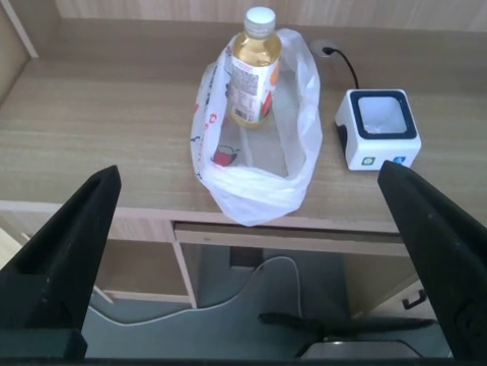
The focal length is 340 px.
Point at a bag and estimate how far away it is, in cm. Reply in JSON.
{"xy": [242, 188], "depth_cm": 39.7}
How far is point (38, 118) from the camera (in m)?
0.559
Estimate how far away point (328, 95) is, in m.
0.586
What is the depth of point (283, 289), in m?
1.076
